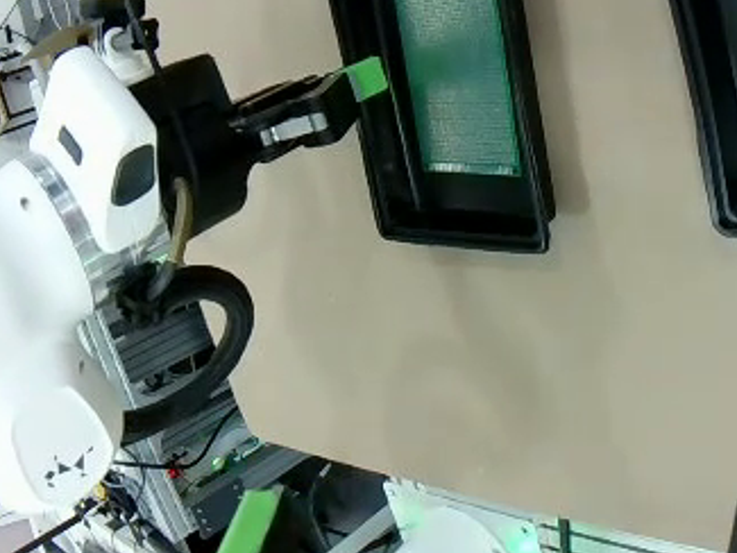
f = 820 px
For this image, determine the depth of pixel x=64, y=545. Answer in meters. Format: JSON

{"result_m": 2.48}

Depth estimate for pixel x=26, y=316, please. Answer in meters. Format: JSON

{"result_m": 0.35}

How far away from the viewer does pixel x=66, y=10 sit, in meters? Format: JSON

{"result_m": 2.87}

